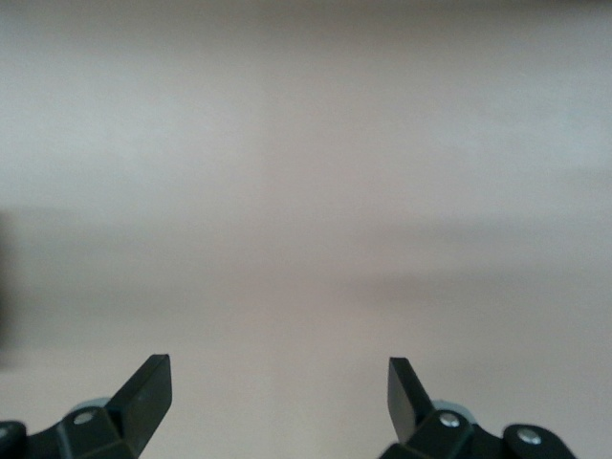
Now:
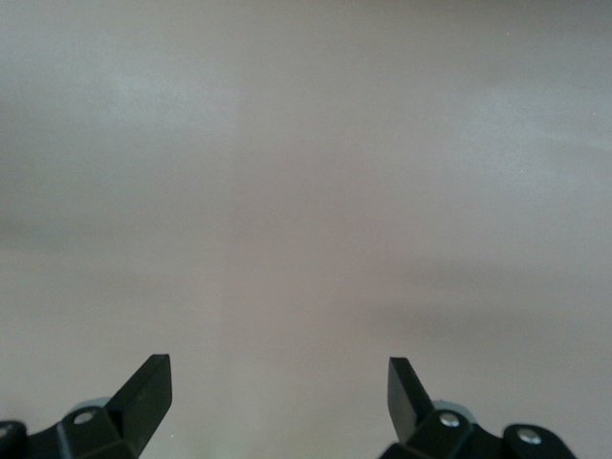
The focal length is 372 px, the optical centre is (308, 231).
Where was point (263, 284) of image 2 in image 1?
[313, 354]
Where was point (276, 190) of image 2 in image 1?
[315, 261]
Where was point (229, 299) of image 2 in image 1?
[280, 373]
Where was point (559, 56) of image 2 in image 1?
[580, 90]
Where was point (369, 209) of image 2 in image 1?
[409, 266]
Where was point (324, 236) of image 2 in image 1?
[368, 299]
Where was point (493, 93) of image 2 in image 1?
[518, 135]
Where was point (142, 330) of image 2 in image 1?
[198, 415]
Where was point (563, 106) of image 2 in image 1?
[590, 138]
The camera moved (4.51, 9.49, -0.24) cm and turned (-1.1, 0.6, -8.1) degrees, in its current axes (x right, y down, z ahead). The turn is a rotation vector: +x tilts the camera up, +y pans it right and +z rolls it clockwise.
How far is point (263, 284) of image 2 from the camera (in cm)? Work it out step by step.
In image 1: (313, 354)
Lens distortion: small
Without the rotation = (313, 354) rotated by (1.1, -0.6, 8.1) degrees = (292, 345)
Shift in y = 345 - 284 = 61 px
Pixels from centre = 345 - 231 = 114 px
Depth = (focal length × move down - pixels from centre × move ahead) / shift = (372 × 9.49 - 114 × (-0.24)) / 61 = (3530.28 - (-27.36)) / 61 = 3557.64 / 61 = 58.3 cm
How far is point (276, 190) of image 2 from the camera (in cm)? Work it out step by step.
In image 1: (315, 261)
Lens distortion: small
Without the rotation = (315, 261) rotated by (1.1, -0.6, 8.1) degrees = (307, 254)
Shift in y = 254 - 190 = 64 px
Pixels from centre = 254 - 231 = 23 px
Depth = (focal length × move down - pixels from centre × move ahead) / shift = (372 × 9.49 - 23 × (-0.24)) / 64 = (3530.28 - (-5.52)) / 64 = 3535.8 / 64 = 55.2 cm
